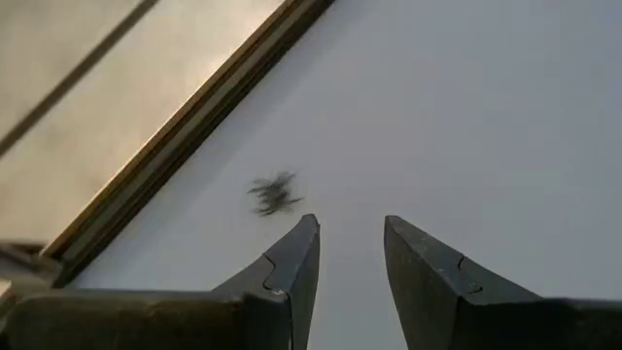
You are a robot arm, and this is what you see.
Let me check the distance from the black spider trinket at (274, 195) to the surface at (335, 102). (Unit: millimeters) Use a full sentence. A straight line from the black spider trinket at (274, 195) to the surface at (335, 102) would be 81 millimeters long.
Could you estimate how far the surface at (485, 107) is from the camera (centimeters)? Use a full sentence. From the lens, the surface at (485, 107) is about 21 centimeters away.
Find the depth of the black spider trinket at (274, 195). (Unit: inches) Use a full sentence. The black spider trinket at (274, 195) sits 9 inches from the camera.
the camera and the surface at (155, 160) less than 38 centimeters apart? yes
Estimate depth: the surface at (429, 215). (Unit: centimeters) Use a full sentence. Along the camera's viewing axis, the surface at (429, 215) is 20 centimeters out.
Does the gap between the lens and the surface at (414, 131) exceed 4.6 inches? yes
